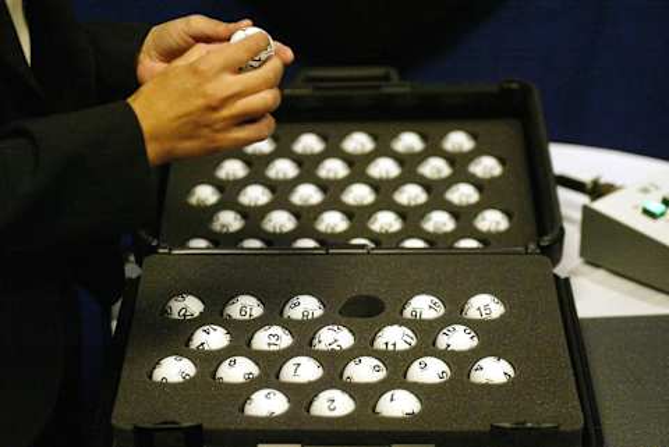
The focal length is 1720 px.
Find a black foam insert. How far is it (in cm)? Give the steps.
Location: (335, 290)
Edges: (130, 344), (569, 357)
Apparent span = sqrt((569 - 130)**2 + (357 - 344)**2) = 439 px
True span ~ 38.8 cm
Distance from the camera = focal length * true span / apparent span = 1720 * 38.8 / 439 = 152.0 cm
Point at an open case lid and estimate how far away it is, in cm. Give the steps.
Location: (386, 117)
Edges: (169, 176), (545, 148)
Apparent span = sqrt((545 - 169)**2 + (176 - 148)**2) = 377 px
True span ~ 40.8 cm
Distance from the camera = focal length * true span / apparent span = 1720 * 40.8 / 377 = 186.1 cm
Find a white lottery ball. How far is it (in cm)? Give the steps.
Location: (492, 371)
Edges: (470, 372), (514, 369)
Apparent span = sqrt((514 - 470)**2 + (372 - 369)**2) = 44 px
True span ~ 3.8 cm
Distance from the camera = focal length * true span / apparent span = 1720 * 3.8 / 44 = 148.5 cm
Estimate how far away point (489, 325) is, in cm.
153.2
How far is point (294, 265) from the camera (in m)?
1.619
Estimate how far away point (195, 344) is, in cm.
153.4
